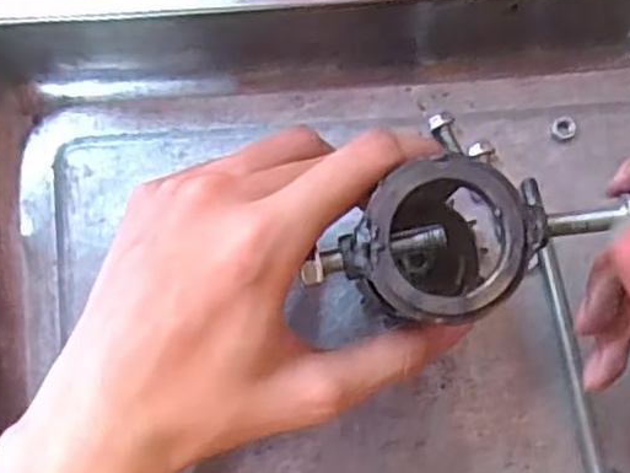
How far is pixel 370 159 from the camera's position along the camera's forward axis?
229mm

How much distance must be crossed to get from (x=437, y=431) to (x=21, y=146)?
0.710 ft

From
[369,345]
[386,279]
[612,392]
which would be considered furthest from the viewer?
[612,392]

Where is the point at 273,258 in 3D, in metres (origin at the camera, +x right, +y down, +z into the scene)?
(-0.011, 0.007, 0.220)

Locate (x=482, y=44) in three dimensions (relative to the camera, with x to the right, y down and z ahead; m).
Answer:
(0.079, -0.088, 0.372)

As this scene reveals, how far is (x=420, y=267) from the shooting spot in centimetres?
32.0

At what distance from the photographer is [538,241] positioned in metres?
0.224

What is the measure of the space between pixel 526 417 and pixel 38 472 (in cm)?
19.2

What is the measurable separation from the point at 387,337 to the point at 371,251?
0.148 ft

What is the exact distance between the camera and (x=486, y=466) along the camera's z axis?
12.26 inches

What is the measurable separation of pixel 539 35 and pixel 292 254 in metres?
0.209

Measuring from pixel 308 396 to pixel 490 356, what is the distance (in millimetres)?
114

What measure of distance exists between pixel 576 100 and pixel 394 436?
0.554 ft

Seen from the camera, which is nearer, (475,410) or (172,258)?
(172,258)

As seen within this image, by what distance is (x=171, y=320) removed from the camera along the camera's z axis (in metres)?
0.228

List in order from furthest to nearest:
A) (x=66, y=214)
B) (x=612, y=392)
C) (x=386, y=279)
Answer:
1. (x=66, y=214)
2. (x=612, y=392)
3. (x=386, y=279)

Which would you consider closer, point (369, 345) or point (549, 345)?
point (369, 345)

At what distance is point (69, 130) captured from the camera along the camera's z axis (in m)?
0.353

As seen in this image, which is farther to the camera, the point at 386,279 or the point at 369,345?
the point at 369,345

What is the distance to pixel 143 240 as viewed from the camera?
0.801 ft

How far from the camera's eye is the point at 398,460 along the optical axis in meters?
0.315

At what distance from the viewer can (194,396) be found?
0.230 meters

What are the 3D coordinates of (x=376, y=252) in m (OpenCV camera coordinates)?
(0.018, 0.005, 0.223)
